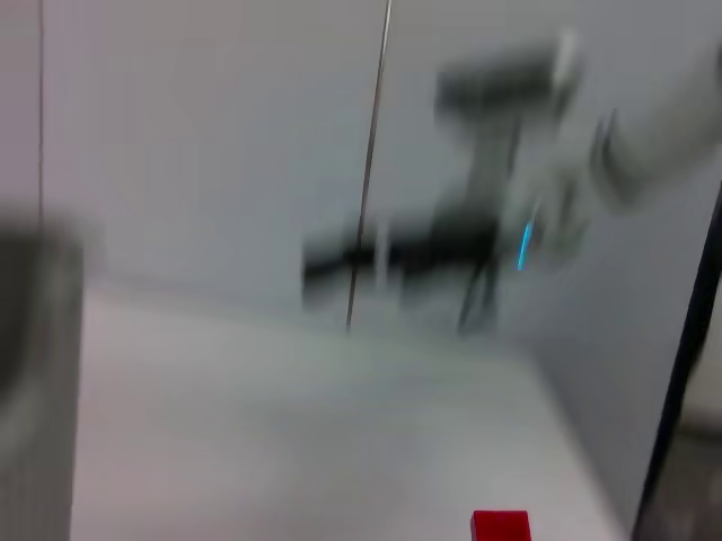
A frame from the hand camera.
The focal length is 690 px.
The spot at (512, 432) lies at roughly 54.3 centimetres from the camera.
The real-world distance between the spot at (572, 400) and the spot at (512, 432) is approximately 34.8 centimetres.
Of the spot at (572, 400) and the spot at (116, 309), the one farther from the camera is the spot at (572, 400).
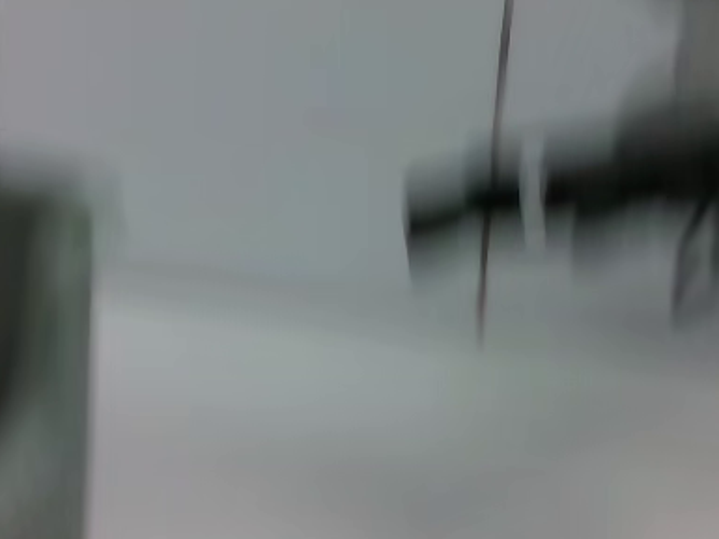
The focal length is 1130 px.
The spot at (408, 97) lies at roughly 82.1 centimetres from the camera.
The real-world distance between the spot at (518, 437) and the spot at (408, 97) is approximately 25.9 centimetres.
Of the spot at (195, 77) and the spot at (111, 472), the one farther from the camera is the spot at (195, 77).
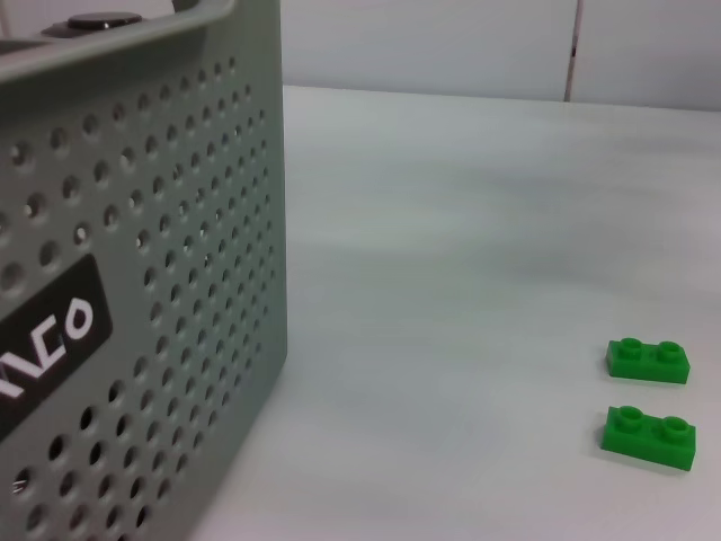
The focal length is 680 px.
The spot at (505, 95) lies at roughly 76.2 centimetres from the camera.
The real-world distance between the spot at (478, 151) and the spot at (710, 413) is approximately 35.3 centimetres.
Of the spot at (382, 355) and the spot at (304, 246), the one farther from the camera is the spot at (304, 246).
